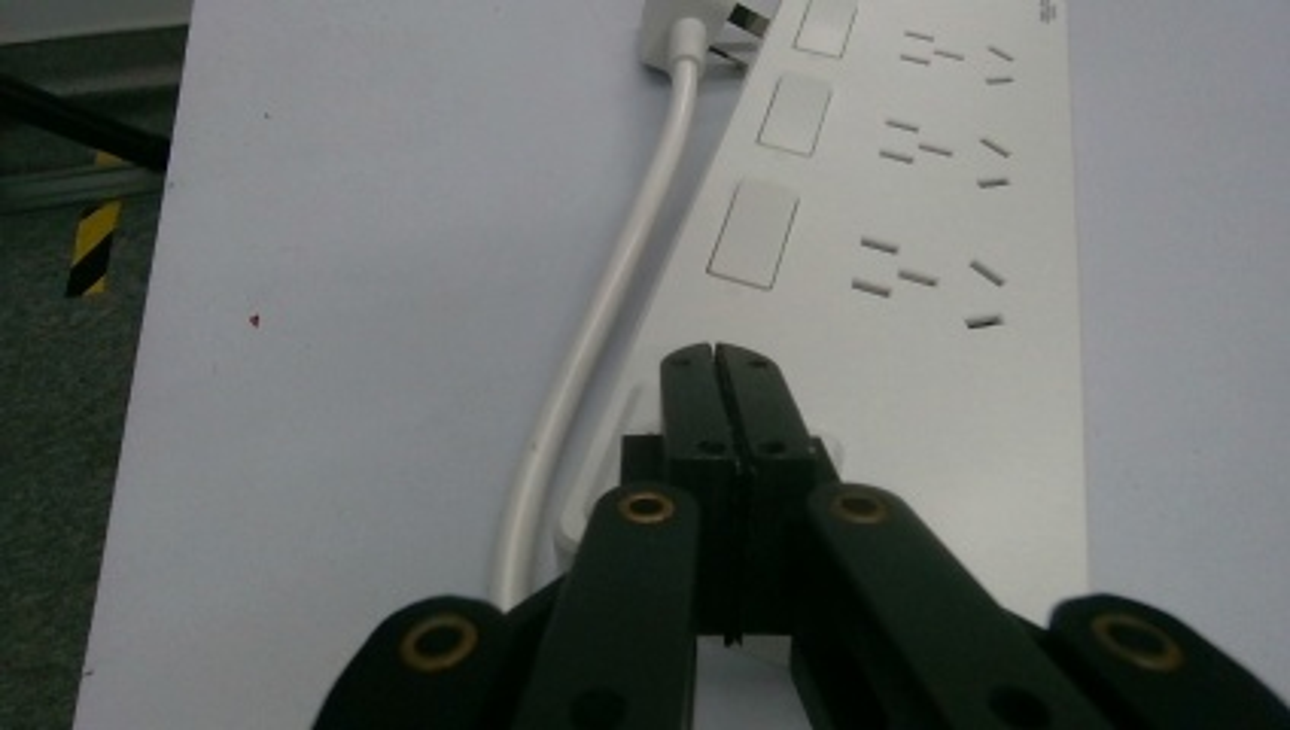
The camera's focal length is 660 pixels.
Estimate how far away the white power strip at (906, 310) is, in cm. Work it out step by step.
Actual size ≈ 9.0 cm
Opposite edges: (646, 310), (1078, 310)
Apparent size = 1078 - 646 = 432 px
Depth = focal length · actual size / apparent size = 660 · 9.0 / 432 = 13.8 cm
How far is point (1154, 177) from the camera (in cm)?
19.7
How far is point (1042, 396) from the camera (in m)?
0.125
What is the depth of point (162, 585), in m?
0.122
